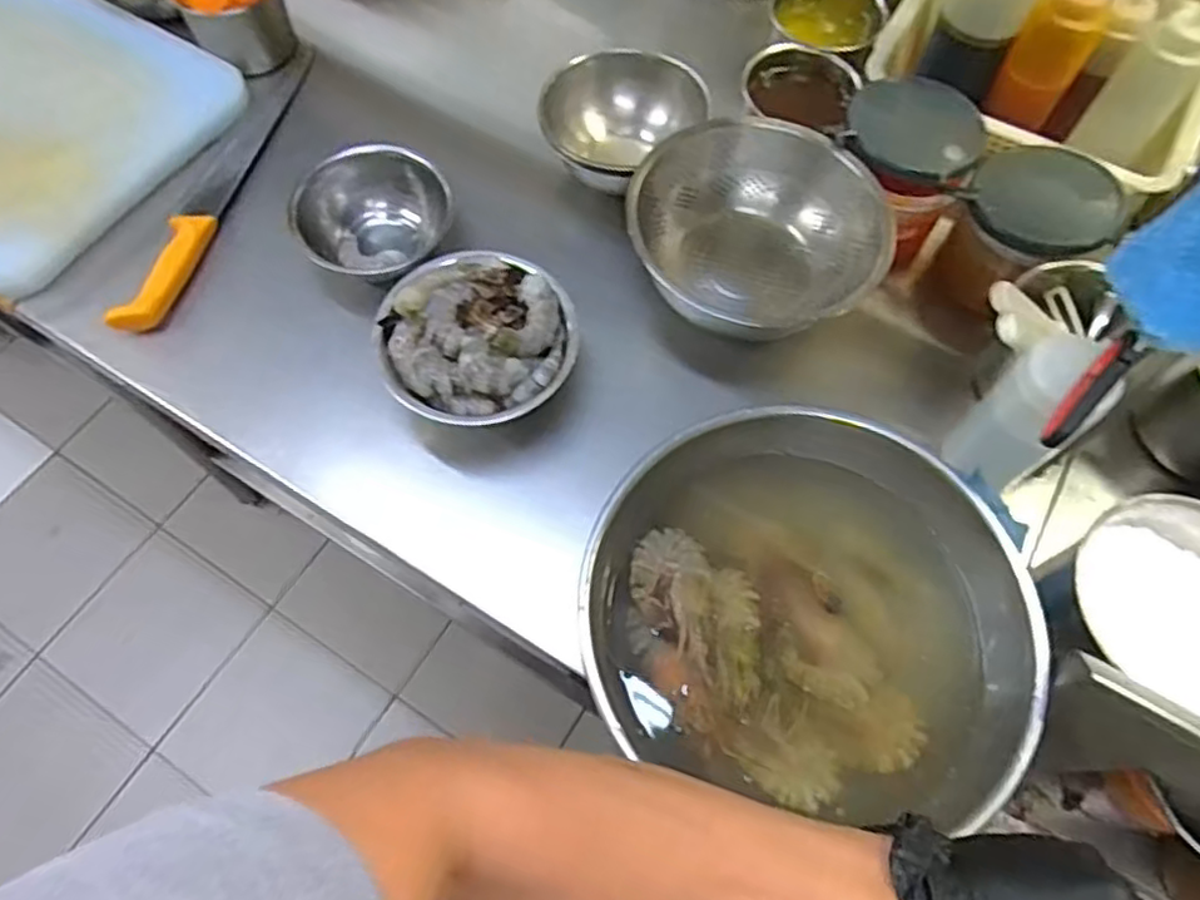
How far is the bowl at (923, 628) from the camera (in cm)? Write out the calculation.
Opposite edges: (579, 619), (1046, 619)
True size: about 35.0 cm
Size in pixels = 1046 - 579 = 467 px
Focal length: about 760 px
Distance = focal length * true size / size in pixels = 760 * 35.0 / 467 = 57.0 cm
